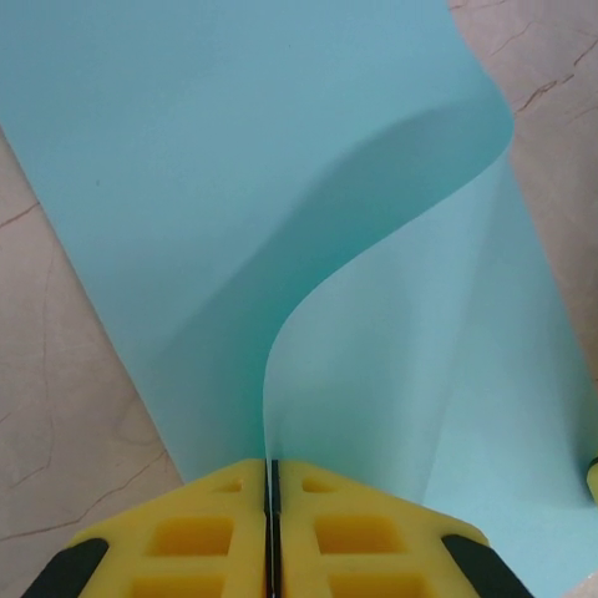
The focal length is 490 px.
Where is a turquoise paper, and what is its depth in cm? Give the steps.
Location: (273, 183)
Opposite edges: (124, 362), (507, 164)
Span in pixels = sqrt((507 - 124)^2 + (362 - 164)^2) = 431 px
True span ≈ 9.4 cm
Distance from the camera = focal length * true span / span in pixels = 490 * 9.4 / 431 = 10.7 cm
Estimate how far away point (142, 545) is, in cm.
6.2
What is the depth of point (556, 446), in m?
0.12
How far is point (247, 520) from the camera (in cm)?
6.7
